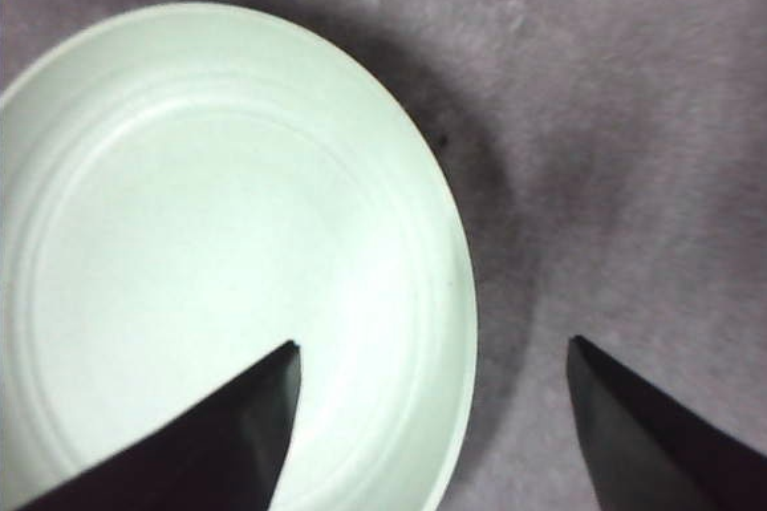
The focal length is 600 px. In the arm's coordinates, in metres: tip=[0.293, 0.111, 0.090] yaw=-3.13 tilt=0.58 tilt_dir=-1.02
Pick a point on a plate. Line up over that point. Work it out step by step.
Plate: pixel (218, 193)
Going straight down, the gripper lands at: (480, 341)
Offset right in the image ≈ -0.097 m
Offset up in the image ≈ 0.046 m
Image right, in the arm's axes = (cos(yaw), sin(yaw)) = (cos(-3.13), sin(-3.13)) = (-1.000, -0.012)
Image up, in the arm's axes = (-sin(yaw), cos(yaw)) = (0.012, -1.000)
Move = offset right × image right + offset up × image up = -0.097 × (-1.000, -0.012) + 0.046 × (0.012, -1.000) = (0.098, -0.045) m
New position = tip + move = (0.293, 0.111) + (0.098, -0.045) = (0.391, 0.066) m
Length of the move = √(0.098² + (-0.045)²) = 0.108 m
Already lined up (within 0.02 m)? 0.108 ≥ 0.02, so no
